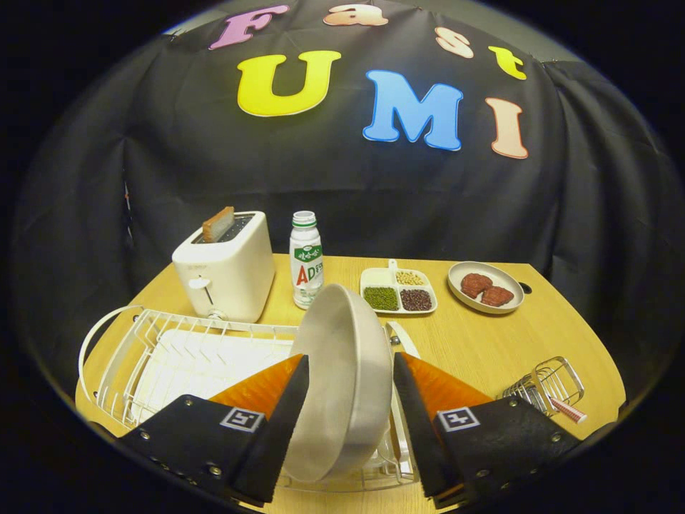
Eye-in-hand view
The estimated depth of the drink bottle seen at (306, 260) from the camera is 36.3 centimetres.
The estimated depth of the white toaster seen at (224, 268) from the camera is 29.5 centimetres.
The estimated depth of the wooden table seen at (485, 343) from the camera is 34.9 centimetres.
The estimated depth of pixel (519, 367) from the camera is 27.7 centimetres.
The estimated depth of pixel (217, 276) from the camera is 29.7 centimetres.
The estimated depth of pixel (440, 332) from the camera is 38.9 centimetres.
